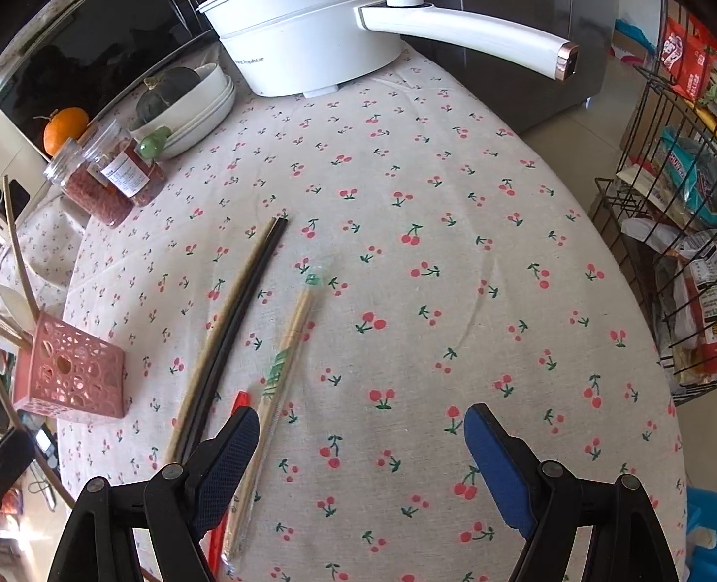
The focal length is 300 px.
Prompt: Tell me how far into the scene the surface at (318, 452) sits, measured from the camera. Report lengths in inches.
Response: 5.9 in

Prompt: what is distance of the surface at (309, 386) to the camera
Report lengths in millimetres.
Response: 168 mm

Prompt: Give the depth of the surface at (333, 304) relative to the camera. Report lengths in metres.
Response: 0.189 m

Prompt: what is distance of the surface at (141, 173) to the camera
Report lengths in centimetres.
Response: 27.6 cm

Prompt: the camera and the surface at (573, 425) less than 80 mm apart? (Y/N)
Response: N

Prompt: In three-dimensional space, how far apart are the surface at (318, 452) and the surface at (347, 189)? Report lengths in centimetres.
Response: 18.9 cm

